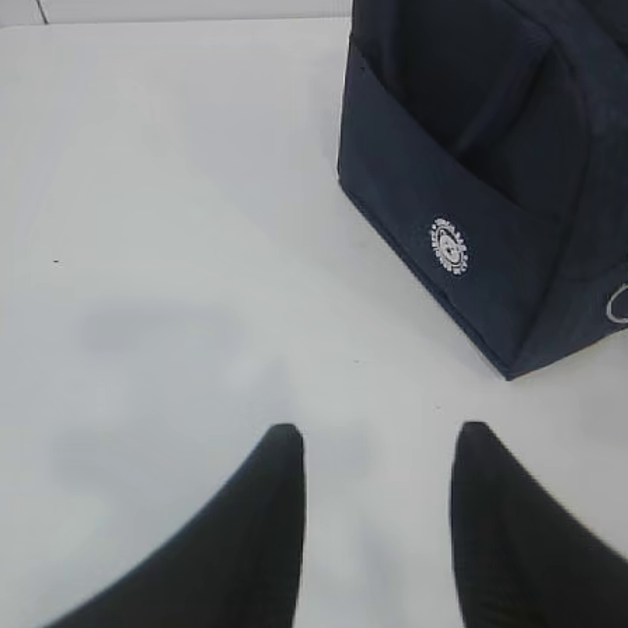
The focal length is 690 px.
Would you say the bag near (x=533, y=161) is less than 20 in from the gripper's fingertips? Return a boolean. True
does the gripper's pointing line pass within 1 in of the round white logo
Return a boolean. False
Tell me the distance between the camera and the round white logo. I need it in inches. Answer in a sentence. That's 15.3 in.
